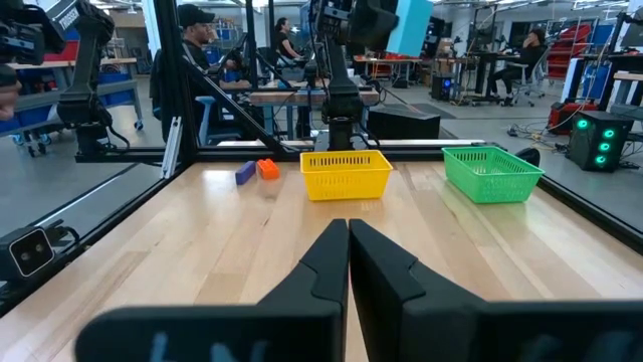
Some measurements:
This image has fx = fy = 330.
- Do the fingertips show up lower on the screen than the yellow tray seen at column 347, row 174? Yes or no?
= yes
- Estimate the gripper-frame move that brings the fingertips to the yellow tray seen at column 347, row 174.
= right: 0.032 meters / down: 0.125 meters / forward: 0.406 meters
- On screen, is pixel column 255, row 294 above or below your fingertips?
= below
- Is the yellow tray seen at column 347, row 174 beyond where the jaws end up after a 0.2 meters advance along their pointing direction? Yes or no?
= yes
